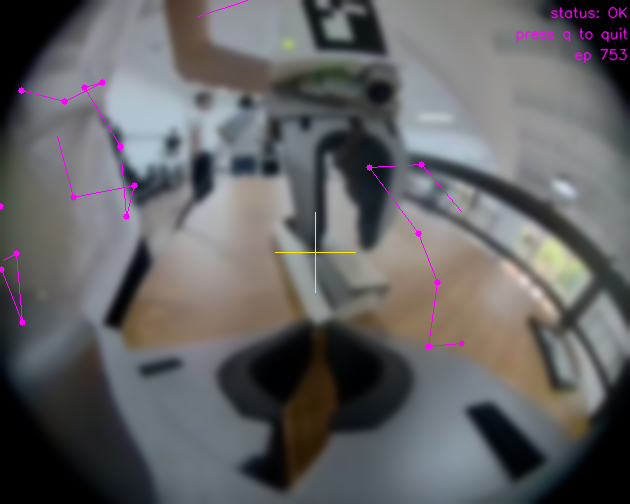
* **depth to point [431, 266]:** 20.8 cm
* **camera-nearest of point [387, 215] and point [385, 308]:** point [387, 215]
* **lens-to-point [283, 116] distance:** 7.4 cm
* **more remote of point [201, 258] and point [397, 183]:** point [201, 258]
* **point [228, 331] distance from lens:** 9.0 cm
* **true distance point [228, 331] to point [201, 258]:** 10.6 cm
